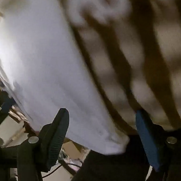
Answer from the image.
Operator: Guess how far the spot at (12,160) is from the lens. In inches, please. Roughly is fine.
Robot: 3 inches.
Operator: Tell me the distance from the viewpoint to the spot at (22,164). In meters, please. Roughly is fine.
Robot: 0.07 meters.
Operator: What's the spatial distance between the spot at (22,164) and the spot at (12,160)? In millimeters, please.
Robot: 17 millimeters.
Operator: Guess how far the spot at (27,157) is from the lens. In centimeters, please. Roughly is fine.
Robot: 7 centimeters.
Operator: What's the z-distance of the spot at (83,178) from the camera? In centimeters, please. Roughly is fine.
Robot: 27 centimeters.
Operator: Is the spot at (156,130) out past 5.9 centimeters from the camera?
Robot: Yes.
